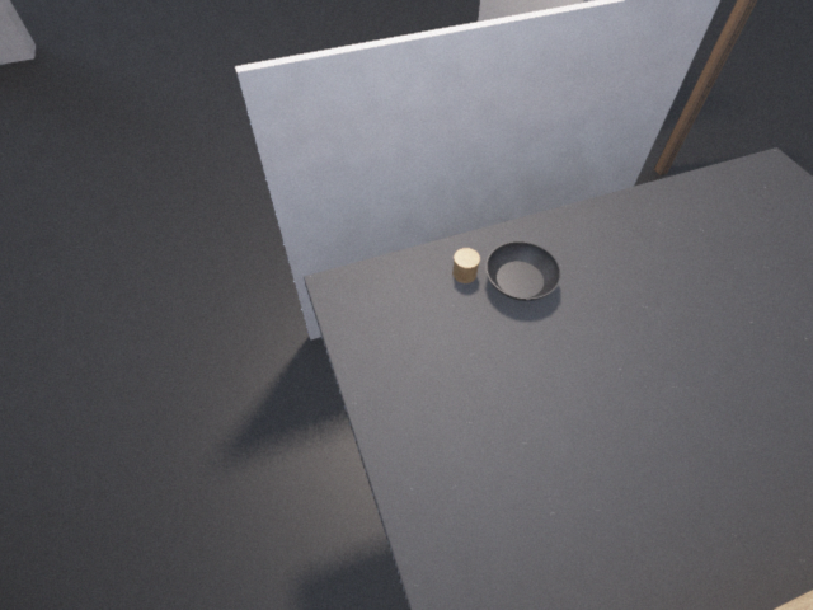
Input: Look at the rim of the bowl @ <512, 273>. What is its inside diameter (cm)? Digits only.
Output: 13.7
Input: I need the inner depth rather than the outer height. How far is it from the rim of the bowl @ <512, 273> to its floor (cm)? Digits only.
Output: 3.1
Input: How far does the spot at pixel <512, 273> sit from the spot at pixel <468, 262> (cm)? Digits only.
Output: 10.0
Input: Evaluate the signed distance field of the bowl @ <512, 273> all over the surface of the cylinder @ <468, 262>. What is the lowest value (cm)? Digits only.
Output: 1.3
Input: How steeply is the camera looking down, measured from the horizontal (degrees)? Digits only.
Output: 54
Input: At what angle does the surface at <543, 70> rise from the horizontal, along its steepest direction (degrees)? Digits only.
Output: 90
